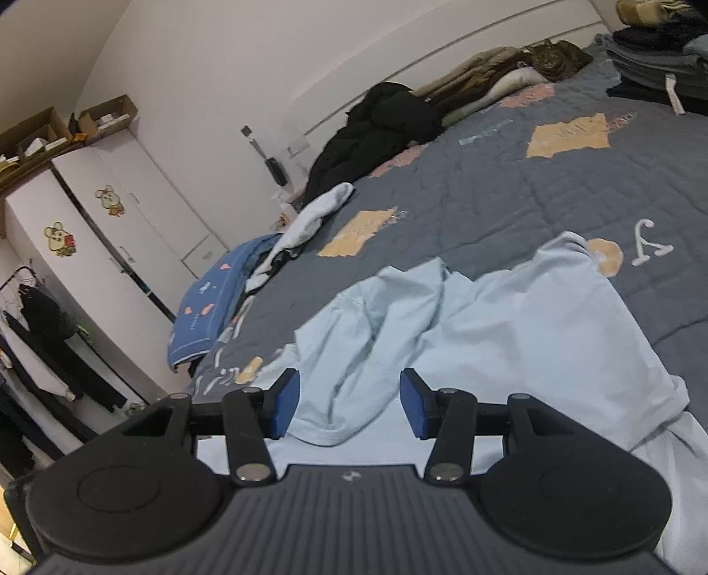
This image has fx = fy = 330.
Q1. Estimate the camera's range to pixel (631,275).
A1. 22.4 cm

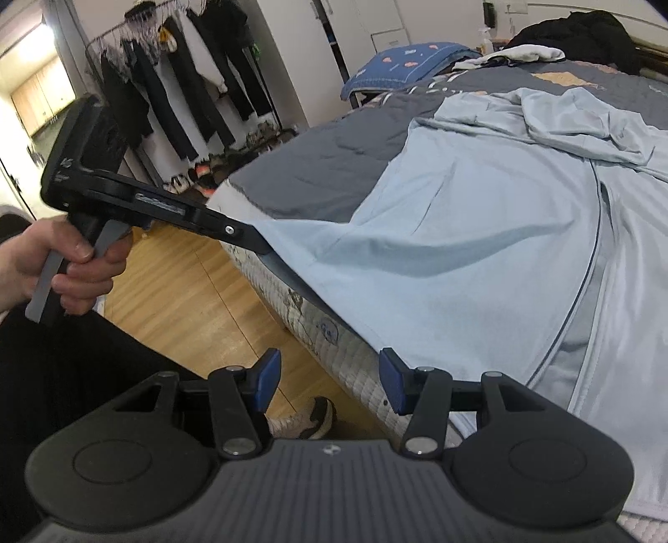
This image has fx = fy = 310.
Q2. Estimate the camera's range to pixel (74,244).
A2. 15.0 cm

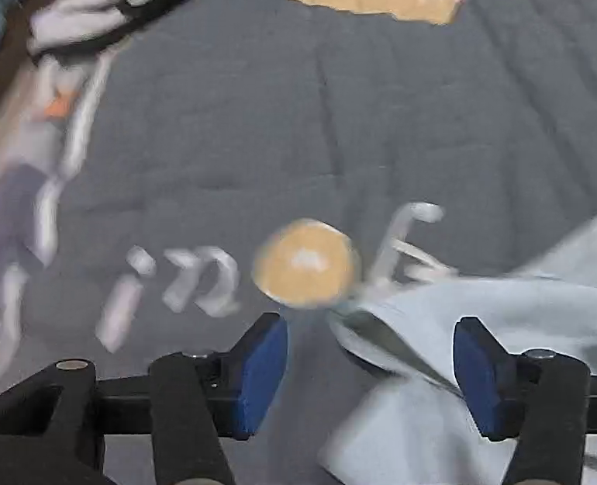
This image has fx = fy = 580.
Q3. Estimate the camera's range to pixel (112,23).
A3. 61.0 cm

